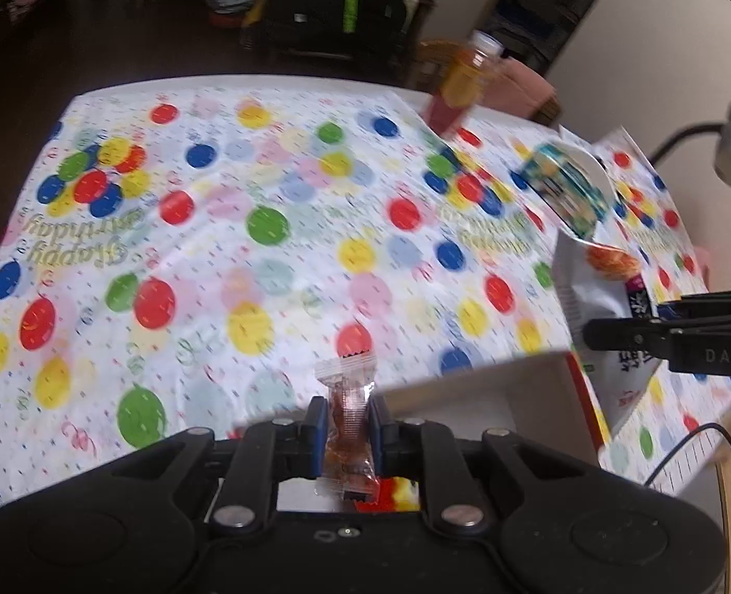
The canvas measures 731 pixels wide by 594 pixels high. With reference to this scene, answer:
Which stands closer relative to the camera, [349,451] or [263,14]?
[349,451]

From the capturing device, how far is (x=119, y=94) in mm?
437

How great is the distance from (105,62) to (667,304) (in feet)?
8.10

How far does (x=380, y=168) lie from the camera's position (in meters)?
0.49

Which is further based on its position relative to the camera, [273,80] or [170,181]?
[273,80]

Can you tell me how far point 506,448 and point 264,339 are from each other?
0.920ft

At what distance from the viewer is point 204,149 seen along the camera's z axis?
0.42 m

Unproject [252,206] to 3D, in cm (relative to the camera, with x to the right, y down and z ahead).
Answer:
(-12.3, -10.0, 40.5)

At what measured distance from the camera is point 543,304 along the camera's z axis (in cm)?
46.7

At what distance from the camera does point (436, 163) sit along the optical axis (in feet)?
1.77

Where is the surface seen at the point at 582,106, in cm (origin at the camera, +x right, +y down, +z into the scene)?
(72.5, -63.9, 102.7)

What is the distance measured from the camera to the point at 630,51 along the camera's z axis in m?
0.79

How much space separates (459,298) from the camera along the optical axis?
0.43 meters

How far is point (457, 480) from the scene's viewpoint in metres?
0.07

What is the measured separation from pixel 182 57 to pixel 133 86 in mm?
1666

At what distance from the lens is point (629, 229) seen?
651 mm

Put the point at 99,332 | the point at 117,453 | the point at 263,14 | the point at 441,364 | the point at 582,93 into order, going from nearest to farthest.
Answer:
the point at 117,453, the point at 99,332, the point at 441,364, the point at 582,93, the point at 263,14

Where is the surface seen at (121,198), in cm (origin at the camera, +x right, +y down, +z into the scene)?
(-26.9, -11.3, 35.8)

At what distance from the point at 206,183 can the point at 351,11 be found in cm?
167.5

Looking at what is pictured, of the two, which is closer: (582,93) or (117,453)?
(117,453)

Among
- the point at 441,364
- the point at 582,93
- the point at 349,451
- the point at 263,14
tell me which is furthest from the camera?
the point at 263,14

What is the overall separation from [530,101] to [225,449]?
1.09 metres

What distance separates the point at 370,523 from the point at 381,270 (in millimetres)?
361
